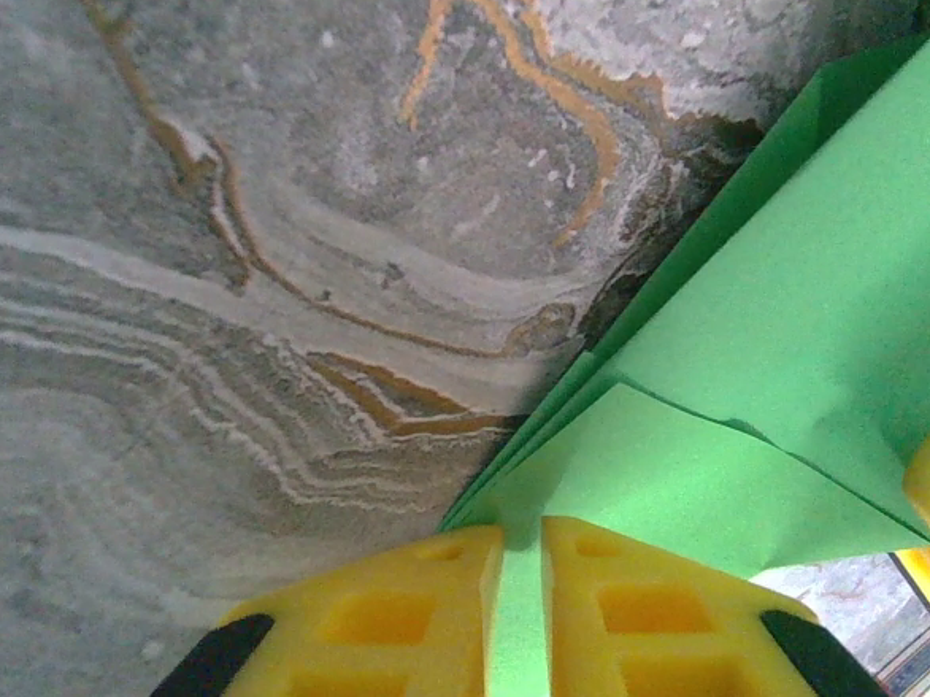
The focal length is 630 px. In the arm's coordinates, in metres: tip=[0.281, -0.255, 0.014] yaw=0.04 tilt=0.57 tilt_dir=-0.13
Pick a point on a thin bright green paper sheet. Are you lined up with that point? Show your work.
Thin bright green paper sheet: at (740, 427)
Spot straight below the gripper: (511, 551)
Error right in the image ≈ 0.044 m
Error up in the image ≈ 0.007 m
Image right, in the arm's axes = (cos(yaw), sin(yaw)) = (cos(0.04), sin(0.04)) = (0.999, 0.040)
Image up, in the arm's axes = (-sin(yaw), cos(yaw)) = (-0.040, 0.999)
Move = error right × image right + error up × image up = 0.044 × (0.999, 0.040) + 0.007 × (-0.040, 0.999) = (0.044, 0.009) m
Goal = tip + move = (0.281, -0.255) + (0.044, 0.009) = (0.325, -0.246) m
Length of the move = √(0.044² + 0.009²) = 0.045 m
Lined up (within 0.02 m)? 0.045 ≥ 0.02, so no
